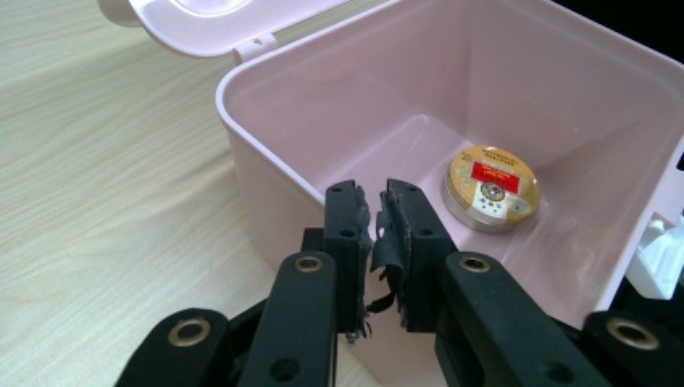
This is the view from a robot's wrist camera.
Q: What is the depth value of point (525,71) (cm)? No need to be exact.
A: 25cm
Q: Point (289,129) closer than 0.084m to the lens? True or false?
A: False
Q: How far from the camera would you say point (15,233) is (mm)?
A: 226mm
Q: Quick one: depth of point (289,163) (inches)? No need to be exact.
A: 9in
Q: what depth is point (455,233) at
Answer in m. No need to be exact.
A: 0.26m
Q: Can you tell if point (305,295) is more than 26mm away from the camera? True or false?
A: True
